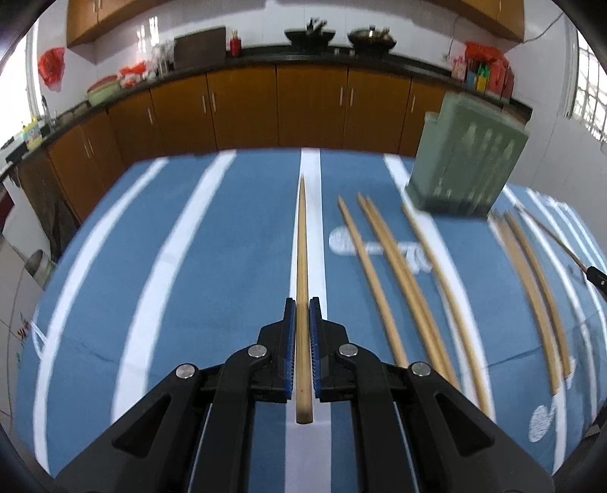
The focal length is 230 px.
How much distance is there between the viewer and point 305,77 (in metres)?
1.01

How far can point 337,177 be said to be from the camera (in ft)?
0.99

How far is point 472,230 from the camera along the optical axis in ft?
0.79

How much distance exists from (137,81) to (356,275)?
2.09m

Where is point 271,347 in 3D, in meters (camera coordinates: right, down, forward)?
(-0.011, 0.036, 0.077)

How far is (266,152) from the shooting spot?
1.146 ft

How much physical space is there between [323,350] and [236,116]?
1.39 m

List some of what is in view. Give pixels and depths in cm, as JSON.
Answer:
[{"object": "matt blue cloth", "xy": [189, 265], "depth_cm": 19.8}, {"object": "holder", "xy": [466, 163], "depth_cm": 20.2}]

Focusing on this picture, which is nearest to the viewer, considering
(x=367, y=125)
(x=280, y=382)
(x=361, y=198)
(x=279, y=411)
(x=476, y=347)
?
(x=280, y=382)

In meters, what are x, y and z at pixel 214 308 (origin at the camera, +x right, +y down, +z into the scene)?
(-0.070, 0.049, 0.171)

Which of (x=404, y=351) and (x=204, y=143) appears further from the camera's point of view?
(x=204, y=143)

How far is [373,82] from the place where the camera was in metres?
1.03

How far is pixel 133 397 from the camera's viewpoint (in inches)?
4.38

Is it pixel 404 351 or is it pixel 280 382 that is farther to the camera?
pixel 404 351

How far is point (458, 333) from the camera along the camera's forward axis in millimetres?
154

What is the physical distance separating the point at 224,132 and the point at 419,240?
4.391 ft

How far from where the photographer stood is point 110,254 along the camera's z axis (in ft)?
0.66

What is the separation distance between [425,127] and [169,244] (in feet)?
1.02
